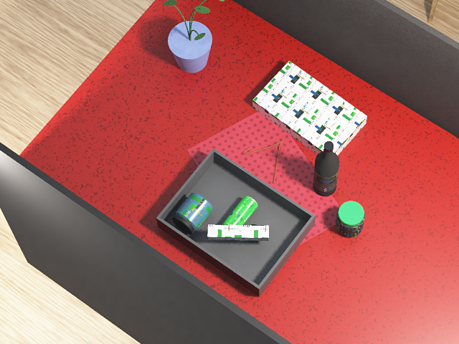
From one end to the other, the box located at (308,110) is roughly 1 foot.
